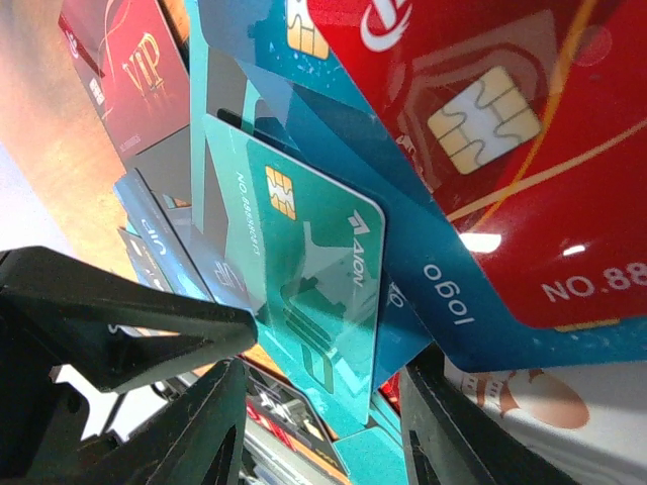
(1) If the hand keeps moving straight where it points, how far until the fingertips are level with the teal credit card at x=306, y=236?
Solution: 10 mm.
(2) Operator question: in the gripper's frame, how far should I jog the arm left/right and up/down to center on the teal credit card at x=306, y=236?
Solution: 4 mm left / 33 mm up.
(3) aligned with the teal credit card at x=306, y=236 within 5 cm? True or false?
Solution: True.
